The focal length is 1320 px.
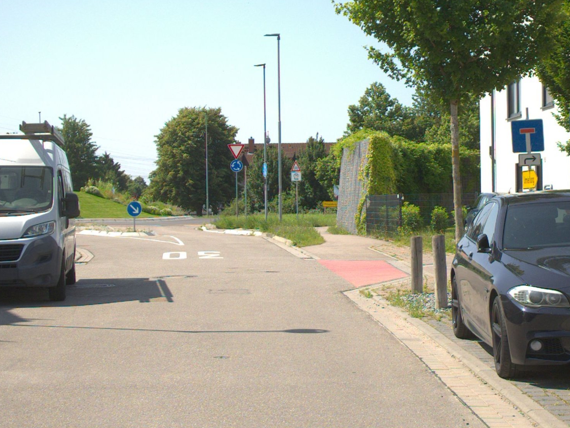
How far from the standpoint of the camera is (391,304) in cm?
1831

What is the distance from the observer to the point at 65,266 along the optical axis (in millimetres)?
18560

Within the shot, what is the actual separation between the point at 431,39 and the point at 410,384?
7469mm

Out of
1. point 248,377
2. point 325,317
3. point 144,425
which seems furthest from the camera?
point 325,317

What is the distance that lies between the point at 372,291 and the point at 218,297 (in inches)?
105

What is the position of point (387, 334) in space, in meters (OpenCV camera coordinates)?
(1.11, 1.30, 14.35)

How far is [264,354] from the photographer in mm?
12447

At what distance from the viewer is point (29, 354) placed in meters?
12.4

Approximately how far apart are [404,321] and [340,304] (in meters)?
2.56

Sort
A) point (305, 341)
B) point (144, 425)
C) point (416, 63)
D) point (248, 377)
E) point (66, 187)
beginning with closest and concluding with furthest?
point (144, 425) → point (248, 377) → point (305, 341) → point (416, 63) → point (66, 187)

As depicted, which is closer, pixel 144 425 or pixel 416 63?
pixel 144 425

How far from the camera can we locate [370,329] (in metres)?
14.8

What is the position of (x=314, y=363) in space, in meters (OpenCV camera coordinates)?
(0.26, 1.32, 11.72)

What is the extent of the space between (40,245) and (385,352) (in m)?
7.29

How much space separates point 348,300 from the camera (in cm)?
1899

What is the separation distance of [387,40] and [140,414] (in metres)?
9.22

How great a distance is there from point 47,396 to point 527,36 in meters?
9.45

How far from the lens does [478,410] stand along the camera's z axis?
9.20 meters

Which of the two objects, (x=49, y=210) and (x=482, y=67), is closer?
(x=482, y=67)

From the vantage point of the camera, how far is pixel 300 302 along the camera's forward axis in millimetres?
18483

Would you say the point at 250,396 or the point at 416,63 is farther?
the point at 416,63

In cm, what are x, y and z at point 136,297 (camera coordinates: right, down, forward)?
(-218, 122, 1944)

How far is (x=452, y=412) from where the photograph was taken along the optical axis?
9.15 metres
